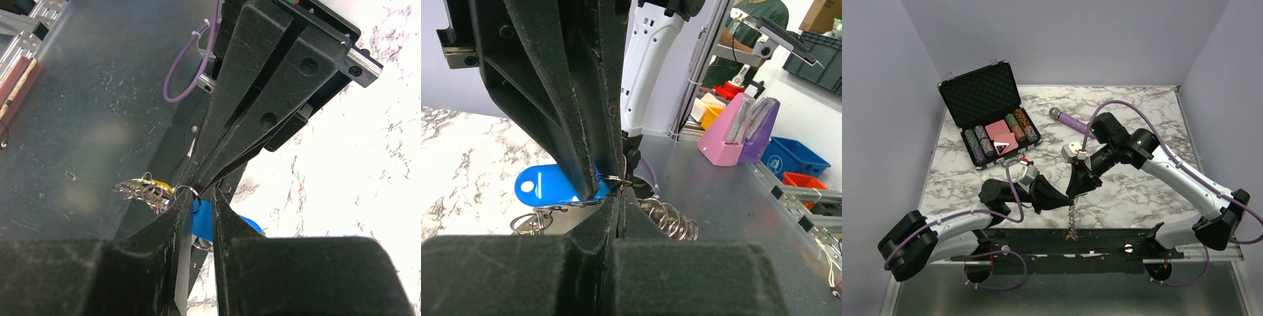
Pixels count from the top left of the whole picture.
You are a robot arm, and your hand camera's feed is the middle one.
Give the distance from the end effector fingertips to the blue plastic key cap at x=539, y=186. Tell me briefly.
Straight-line range from the fingertips to the blue plastic key cap at x=539, y=186: 0.045 meters.
